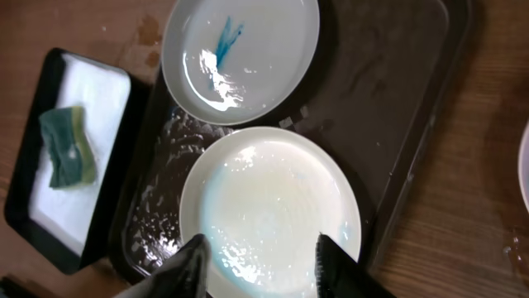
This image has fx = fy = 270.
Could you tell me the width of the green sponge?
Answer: About 0.059 m, judging by the image.
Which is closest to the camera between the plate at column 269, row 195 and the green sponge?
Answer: I'd say the plate.
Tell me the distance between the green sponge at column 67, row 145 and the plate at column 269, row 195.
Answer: It comes to 0.292 m.
